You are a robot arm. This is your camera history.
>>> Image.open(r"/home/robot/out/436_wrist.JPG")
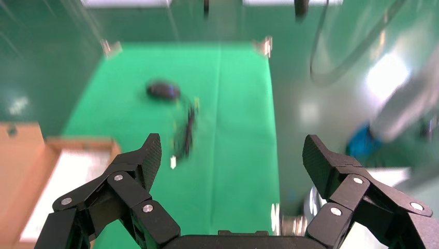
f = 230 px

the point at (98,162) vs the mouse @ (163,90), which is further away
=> The mouse @ (163,90).
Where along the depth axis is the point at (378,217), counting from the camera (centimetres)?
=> About 9.8 centimeters.
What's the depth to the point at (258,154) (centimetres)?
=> About 55.1 centimeters.
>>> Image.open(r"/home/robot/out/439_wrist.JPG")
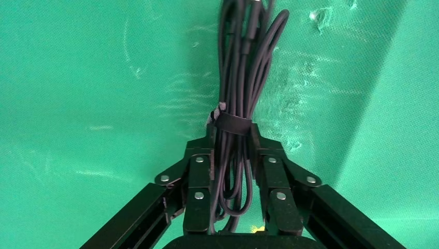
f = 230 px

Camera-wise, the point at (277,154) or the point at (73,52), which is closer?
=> The point at (277,154).
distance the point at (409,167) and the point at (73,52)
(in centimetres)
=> About 28.2 centimeters.
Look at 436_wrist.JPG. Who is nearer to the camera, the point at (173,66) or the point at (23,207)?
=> The point at (23,207).
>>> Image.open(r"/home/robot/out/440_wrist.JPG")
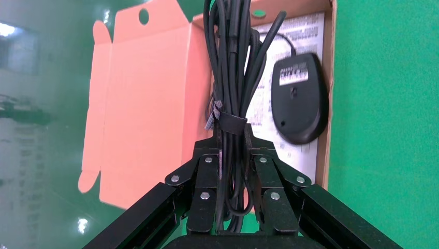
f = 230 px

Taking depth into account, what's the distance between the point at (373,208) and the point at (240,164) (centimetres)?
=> About 15.9 centimeters.
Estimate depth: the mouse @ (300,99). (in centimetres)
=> About 22.6 centimeters.
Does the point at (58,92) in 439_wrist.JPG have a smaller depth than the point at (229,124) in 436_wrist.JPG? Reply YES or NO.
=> YES.
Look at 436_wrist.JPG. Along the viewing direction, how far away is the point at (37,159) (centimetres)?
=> About 50.9 centimeters.
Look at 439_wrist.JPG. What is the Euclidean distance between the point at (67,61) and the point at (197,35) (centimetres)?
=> About 10.3 centimeters.
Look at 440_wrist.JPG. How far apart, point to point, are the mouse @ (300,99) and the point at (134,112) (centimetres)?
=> About 24.6 centimeters.
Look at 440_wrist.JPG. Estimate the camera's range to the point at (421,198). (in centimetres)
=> About 20.1 centimeters.
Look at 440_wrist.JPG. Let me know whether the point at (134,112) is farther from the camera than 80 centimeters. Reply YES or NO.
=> NO.
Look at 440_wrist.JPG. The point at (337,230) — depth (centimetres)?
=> About 8.5 centimeters.
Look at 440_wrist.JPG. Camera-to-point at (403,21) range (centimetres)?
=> About 21.0 centimeters.
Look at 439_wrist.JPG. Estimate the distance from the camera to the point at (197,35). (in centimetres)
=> About 16.4 centimeters.
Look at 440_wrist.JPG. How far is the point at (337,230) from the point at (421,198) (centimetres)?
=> About 18.1 centimeters.
